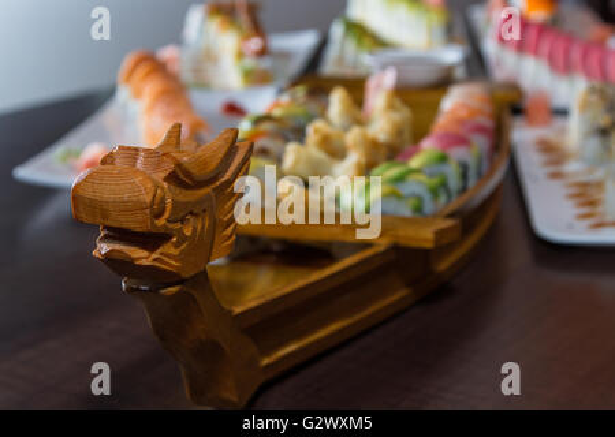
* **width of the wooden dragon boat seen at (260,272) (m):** 0.244
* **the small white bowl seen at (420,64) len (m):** 0.107
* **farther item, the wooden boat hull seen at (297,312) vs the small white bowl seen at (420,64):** small white bowl
